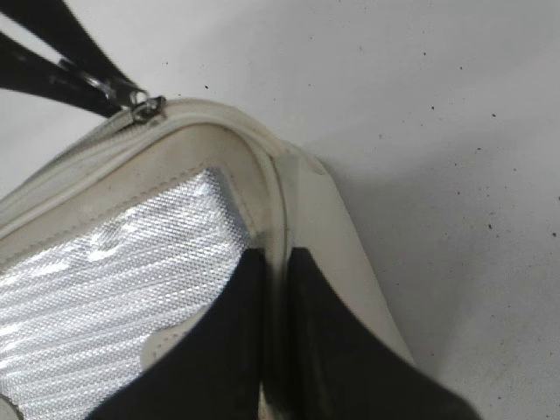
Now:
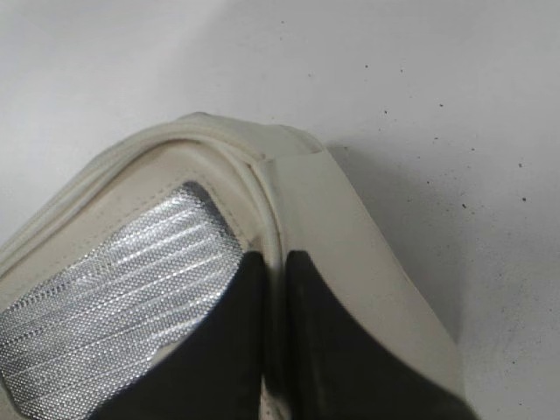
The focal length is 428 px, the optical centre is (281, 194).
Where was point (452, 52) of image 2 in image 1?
[520, 60]
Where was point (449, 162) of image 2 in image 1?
[486, 176]
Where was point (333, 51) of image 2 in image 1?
[392, 27]
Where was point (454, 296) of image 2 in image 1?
[455, 316]
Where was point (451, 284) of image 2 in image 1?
[454, 304]
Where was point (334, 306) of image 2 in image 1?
on the gripper
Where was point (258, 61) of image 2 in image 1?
[306, 18]
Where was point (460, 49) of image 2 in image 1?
[530, 58]
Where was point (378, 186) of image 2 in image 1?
[403, 184]
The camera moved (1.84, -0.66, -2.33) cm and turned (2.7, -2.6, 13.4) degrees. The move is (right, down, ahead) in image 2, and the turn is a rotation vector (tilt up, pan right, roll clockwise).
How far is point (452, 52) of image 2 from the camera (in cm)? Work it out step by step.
Same point in image 1: (520, 60)
Lens distortion: small
Without the rotation = (520, 60) rotated by (-2.7, 2.6, -13.4) degrees = (506, 25)
Parallax in x = 506 - 452 = 54 px
Pixels from centre = 506 - 281 = 225 px
Depth = (focal length * move right - pixels from centre * move ahead) / parallax = (428 * 1.84 - 225 * (-2.33)) / 54 = (787.52 - (-524.25)) / 54 = 1311.77 / 54 = 24.3 cm
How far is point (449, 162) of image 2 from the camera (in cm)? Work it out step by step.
Same point in image 1: (486, 176)
Lens distortion: small
Without the rotation = (486, 176) rotated by (-2.7, 2.6, -13.4) degrees = (502, 146)
Parallax in x = 502 - 449 = 53 px
Pixels from centre = 502 - 281 = 221 px
Depth = (focal length * move right - pixels from centre * move ahead) / parallax = (428 * 1.84 - 221 * (-2.33)) / 53 = (787.52 - (-514.93)) / 53 = 1302.45 / 53 = 24.6 cm
